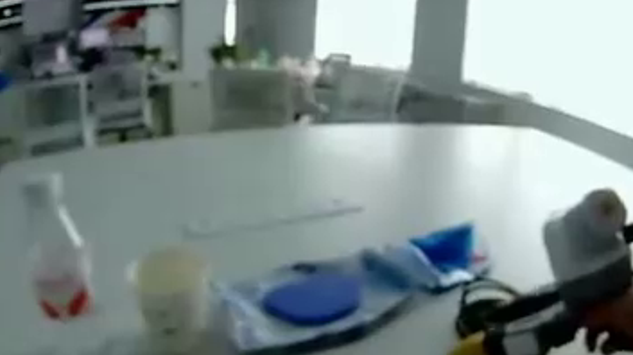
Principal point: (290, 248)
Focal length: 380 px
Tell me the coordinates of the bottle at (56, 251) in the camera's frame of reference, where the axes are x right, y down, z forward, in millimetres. [-177, 14, 247]
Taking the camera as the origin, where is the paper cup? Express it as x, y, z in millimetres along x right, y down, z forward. [-107, 39, 328]
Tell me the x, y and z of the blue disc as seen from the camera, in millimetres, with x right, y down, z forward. [24, 70, 392]
